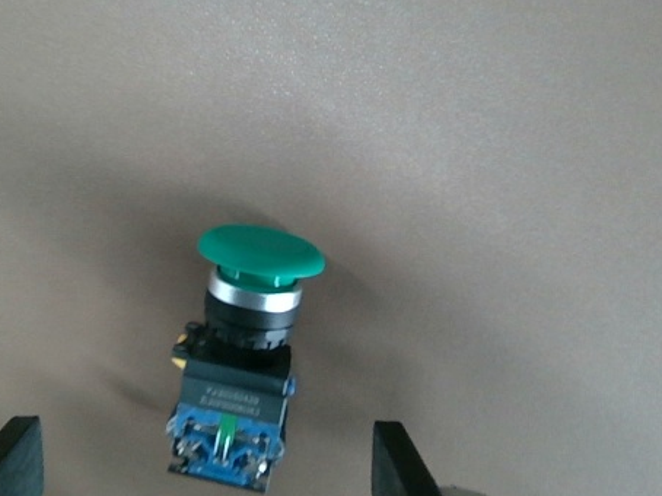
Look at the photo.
the green cap vertical offset from gripper line, gripper frame ... up by 5 cm
